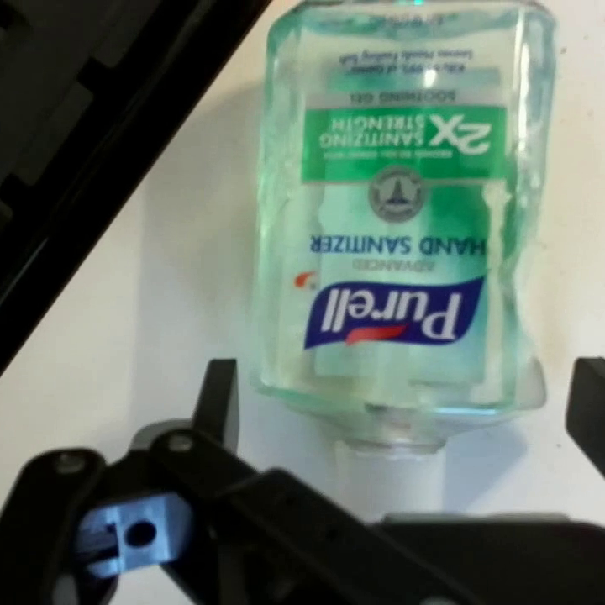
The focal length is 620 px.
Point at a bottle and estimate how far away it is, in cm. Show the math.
Position in the image: (409, 82)
Endpoints: (259, 237), (527, 245)
Apparent size = sqrt((527 - 259)**2 + (245 - 237)**2) = 268 px
Actual size ~ 6.6 cm
Distance = focal length * actual size / apparent size = 620 * 6.6 / 268 = 15.3 cm
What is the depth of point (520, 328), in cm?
15.1
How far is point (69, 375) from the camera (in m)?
0.19
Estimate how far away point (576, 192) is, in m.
0.18
